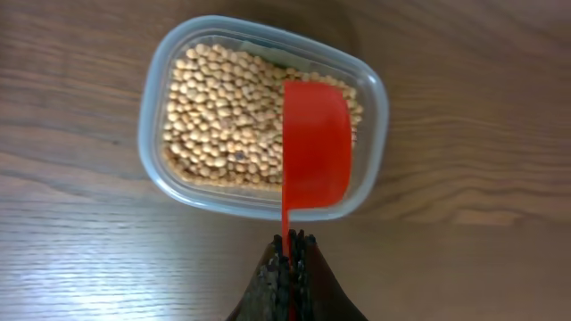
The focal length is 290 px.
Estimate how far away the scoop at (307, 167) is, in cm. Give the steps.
True span ≈ 2.7 cm
Opposite edges: (284, 167), (350, 168)
Span in the image = √((350 − 284)² + (168 − 167)²) = 66 px
Distance = focal length × true span / span in the image = 290 × 2.7 / 66 = 11.9 cm
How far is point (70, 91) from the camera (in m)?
0.21
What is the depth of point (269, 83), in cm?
20.6
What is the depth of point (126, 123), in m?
0.22
